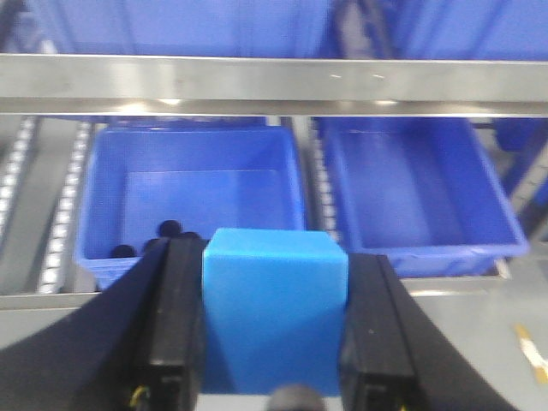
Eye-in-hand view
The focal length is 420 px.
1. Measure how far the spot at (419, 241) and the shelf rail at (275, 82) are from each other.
59.4 cm or so.
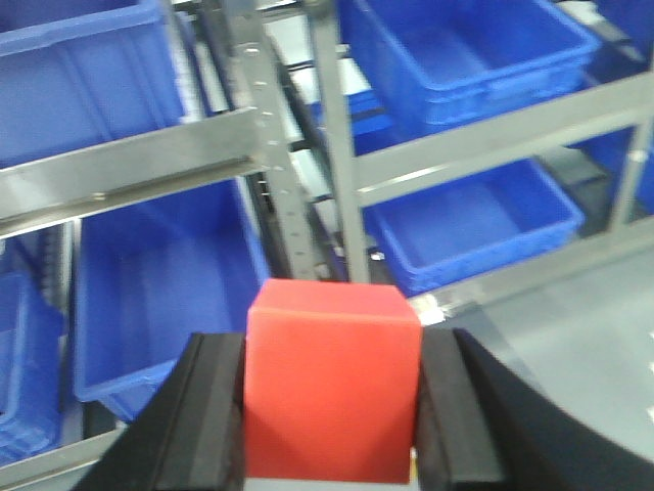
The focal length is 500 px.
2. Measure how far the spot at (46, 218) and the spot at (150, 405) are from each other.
62.3 cm or so.
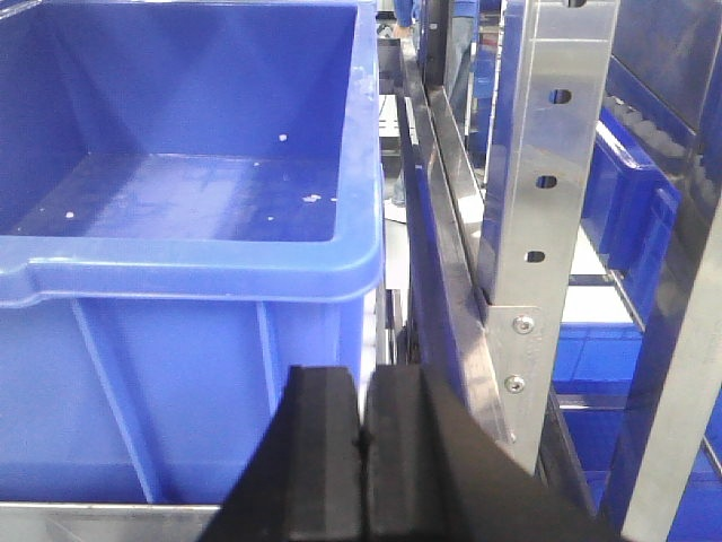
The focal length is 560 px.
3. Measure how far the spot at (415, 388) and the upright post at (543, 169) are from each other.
26.2 cm or so.
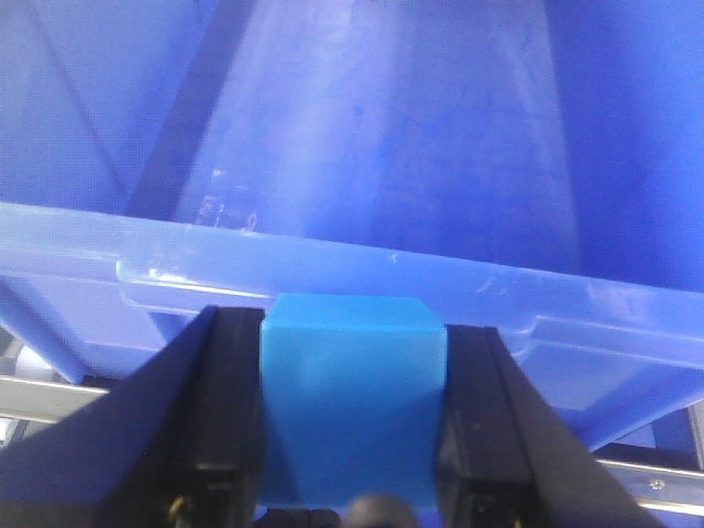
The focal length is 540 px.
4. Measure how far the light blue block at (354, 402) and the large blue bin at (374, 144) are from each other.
33.9 cm or so.
